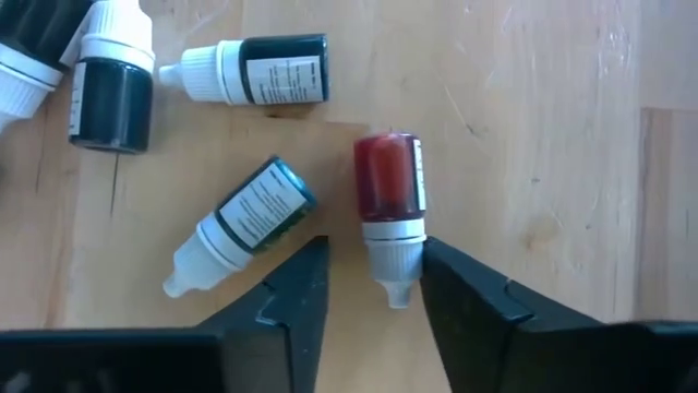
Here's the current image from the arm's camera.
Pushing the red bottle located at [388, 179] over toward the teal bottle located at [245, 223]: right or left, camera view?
Left
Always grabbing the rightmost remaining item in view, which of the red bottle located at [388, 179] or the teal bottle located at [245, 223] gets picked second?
The teal bottle
